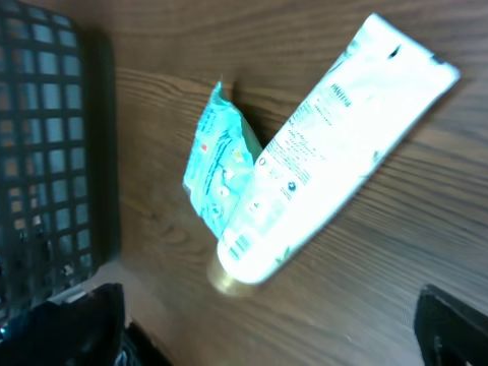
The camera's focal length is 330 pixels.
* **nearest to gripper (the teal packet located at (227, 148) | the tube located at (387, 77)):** The tube.
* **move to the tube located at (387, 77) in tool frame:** Right: 5.7 cm, up: 5.1 cm and forward: 9.3 cm.
